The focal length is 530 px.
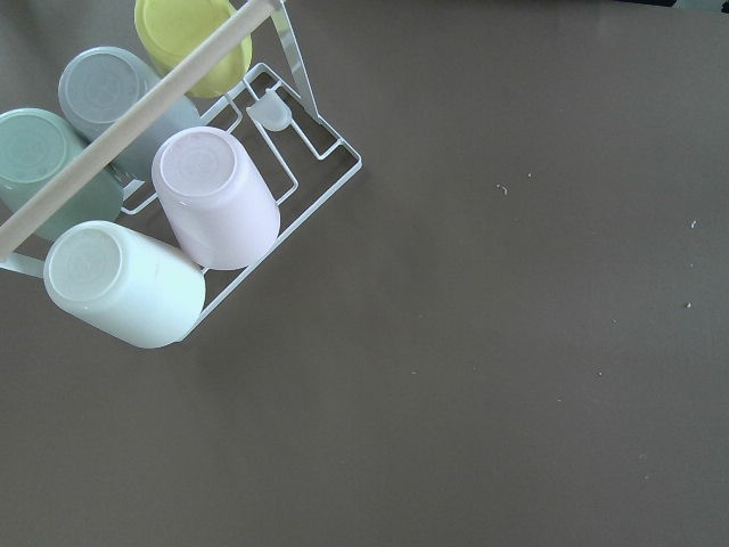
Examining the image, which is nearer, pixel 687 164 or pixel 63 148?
pixel 63 148

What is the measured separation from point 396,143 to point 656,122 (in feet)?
0.761

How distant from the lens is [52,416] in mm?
447

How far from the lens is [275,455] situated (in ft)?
1.441

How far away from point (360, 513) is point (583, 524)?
0.593 feet

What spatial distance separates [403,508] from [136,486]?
0.222m

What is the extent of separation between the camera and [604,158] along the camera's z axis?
18.39 inches

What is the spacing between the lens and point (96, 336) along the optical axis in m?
0.455

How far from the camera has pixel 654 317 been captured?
0.449 m

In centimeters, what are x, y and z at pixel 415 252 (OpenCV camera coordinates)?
(4.3, -2.1, 45.9)

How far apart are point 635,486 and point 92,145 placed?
0.465 meters

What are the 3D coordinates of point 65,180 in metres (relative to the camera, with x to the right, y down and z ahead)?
(-0.167, -0.054, 0.295)

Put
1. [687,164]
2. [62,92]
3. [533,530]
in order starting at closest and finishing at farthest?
[62,92]
[533,530]
[687,164]

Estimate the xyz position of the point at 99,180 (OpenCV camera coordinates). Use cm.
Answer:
(-18.0, -6.5, 35.8)

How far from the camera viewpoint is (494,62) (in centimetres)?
48.1

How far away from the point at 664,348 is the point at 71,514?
1.684 ft

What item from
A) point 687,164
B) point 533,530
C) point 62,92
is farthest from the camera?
point 687,164

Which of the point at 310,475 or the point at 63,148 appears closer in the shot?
the point at 63,148

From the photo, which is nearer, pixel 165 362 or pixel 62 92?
pixel 62 92

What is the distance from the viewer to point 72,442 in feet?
1.455

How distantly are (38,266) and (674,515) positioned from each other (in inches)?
19.99

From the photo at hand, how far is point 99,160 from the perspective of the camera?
11.73 inches

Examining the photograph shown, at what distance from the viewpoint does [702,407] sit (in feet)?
1.438
